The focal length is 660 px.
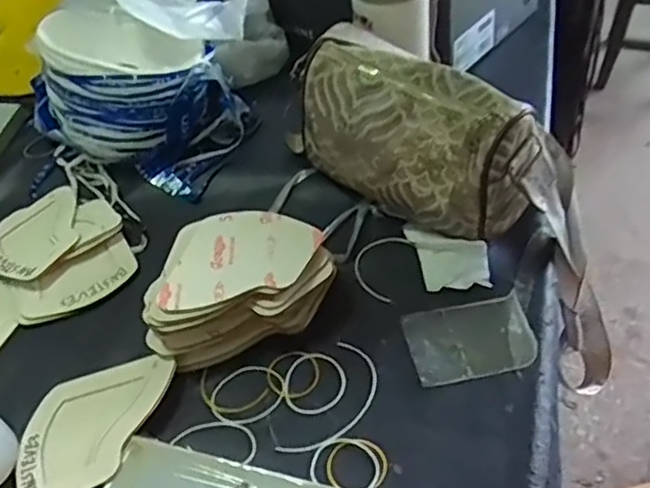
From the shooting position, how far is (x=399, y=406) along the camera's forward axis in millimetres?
531

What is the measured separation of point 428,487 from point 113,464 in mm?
233

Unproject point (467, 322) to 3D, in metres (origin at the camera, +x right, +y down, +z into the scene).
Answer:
(0.127, 0.070, 0.589)

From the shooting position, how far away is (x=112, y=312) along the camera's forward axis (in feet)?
2.050

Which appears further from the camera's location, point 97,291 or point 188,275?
point 97,291

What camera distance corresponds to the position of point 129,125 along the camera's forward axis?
0.707m

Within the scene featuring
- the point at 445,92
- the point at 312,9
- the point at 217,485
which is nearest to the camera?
the point at 217,485

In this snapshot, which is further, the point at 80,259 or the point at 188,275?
the point at 80,259

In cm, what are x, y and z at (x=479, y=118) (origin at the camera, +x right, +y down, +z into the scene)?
(13.3, -10.8, 56.6)

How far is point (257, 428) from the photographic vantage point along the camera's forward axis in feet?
1.720

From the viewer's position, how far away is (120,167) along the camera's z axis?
735mm

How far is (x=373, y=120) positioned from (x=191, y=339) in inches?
10.53

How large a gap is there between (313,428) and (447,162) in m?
0.259

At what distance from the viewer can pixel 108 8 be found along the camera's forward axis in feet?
2.599

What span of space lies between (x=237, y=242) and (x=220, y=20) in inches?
14.42

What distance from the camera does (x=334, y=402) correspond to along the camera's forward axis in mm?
534

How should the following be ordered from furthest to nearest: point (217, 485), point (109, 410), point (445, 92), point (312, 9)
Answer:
point (312, 9)
point (445, 92)
point (109, 410)
point (217, 485)

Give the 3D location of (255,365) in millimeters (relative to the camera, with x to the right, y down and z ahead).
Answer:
(-59, 104, 565)

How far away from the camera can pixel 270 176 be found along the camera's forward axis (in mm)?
720

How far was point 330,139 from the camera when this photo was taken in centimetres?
65.3

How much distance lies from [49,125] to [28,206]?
108 mm

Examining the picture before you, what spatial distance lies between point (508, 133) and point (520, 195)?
7.2cm

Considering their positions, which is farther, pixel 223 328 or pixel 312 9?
pixel 312 9
